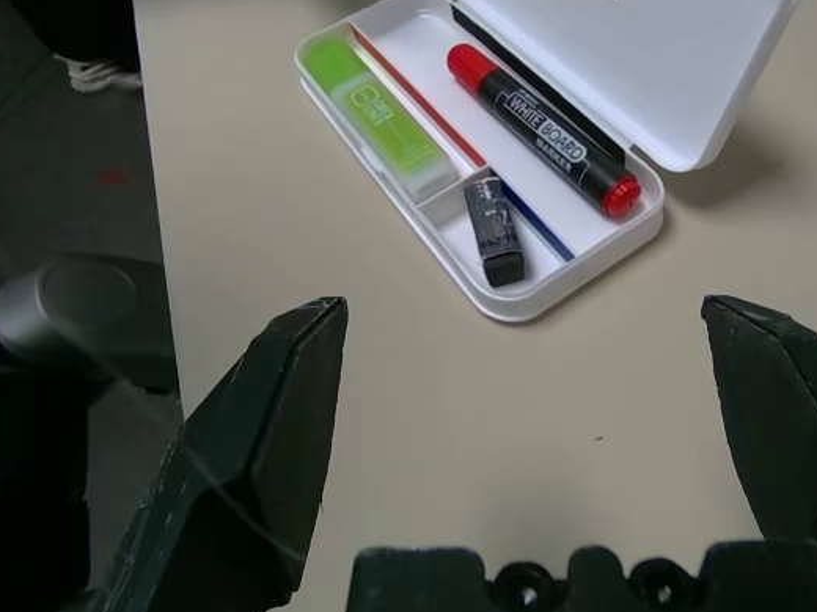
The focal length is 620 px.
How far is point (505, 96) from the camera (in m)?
0.275
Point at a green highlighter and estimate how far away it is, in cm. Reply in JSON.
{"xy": [409, 151], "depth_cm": 27.0}
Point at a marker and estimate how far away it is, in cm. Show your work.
Pixel: (610, 189)
Opposite edges: (528, 145), (556, 111)
Apparent span = sqrt((556 - 528)^2 + (145 - 111)^2) = 44 px
Real span ≈ 1.8 cm
Depth = focal length * real span / apparent span = 620 * 1.8 / 44 = 25.4 cm
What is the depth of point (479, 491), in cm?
20.3
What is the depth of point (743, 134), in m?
0.268
